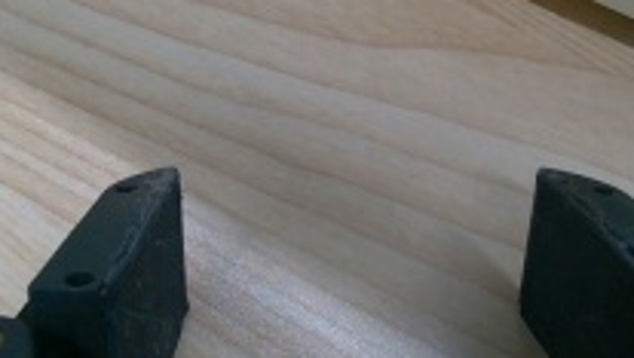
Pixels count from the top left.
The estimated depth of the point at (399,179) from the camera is 5 in.
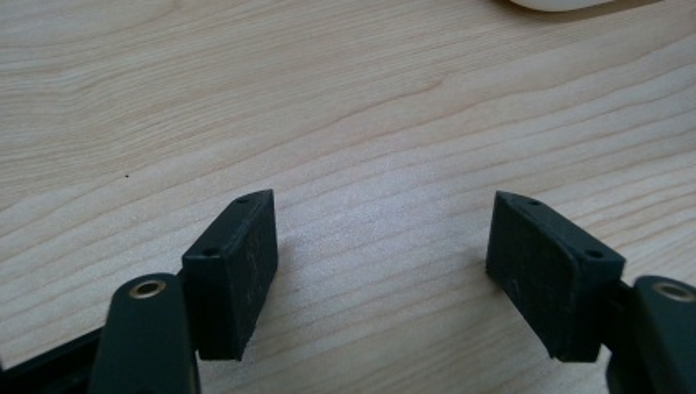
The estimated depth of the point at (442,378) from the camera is 4 in.
